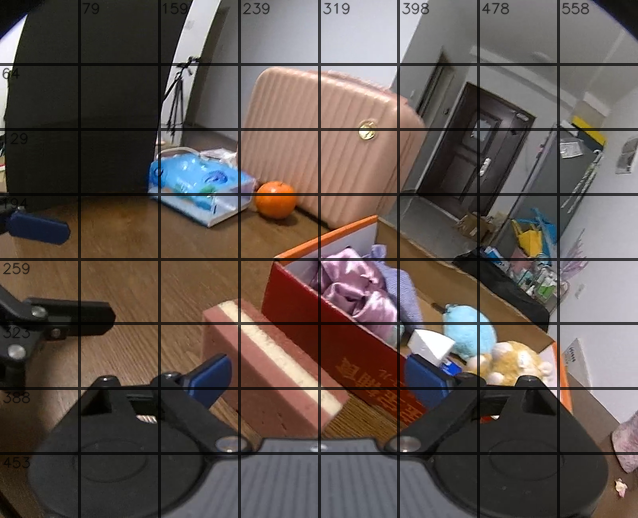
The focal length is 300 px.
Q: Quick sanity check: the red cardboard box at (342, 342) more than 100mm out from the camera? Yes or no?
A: Yes.
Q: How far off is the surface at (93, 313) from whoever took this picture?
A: 110mm, roughly.
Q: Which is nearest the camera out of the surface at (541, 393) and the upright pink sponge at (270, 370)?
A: The surface at (541, 393) is nearer.
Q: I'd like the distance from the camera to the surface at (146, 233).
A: Around 318mm.
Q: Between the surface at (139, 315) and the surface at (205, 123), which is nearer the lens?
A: Closer: the surface at (139, 315)
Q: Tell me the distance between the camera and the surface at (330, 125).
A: Roughly 403mm.
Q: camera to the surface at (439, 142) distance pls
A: Maybe 3907mm.
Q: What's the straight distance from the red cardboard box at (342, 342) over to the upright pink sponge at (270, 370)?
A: Around 79mm.
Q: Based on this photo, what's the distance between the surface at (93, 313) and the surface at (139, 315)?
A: Somewhere around 129mm.
